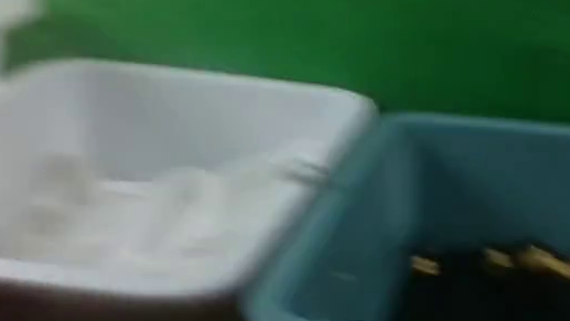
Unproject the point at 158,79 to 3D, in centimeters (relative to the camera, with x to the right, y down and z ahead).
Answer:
(-8.3, -5.3, 70.9)

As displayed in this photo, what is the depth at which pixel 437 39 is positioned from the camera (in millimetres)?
669

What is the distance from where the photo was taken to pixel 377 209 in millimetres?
579

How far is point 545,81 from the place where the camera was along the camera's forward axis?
2.161 feet

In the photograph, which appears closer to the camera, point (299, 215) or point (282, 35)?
point (299, 215)

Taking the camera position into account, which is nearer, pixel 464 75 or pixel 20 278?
pixel 20 278

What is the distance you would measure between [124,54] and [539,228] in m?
0.315

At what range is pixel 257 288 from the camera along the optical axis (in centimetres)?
46.0

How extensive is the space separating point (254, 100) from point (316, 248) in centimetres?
23.8

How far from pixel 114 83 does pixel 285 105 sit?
0.121 m

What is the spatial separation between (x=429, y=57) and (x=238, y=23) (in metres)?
0.132

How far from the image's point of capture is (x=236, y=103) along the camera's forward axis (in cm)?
69.4

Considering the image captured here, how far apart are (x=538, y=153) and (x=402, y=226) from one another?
101 millimetres

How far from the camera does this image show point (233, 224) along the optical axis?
0.580m

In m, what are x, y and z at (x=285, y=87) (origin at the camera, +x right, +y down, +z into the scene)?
(0.001, -0.048, 0.679)

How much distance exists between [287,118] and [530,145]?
163 mm

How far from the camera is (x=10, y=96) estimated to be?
25.90 inches

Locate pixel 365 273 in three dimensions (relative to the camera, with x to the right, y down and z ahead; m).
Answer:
(0.044, 0.062, 0.553)

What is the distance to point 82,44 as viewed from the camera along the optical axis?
750 millimetres

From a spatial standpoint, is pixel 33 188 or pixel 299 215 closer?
pixel 299 215

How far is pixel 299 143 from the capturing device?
68.2 cm
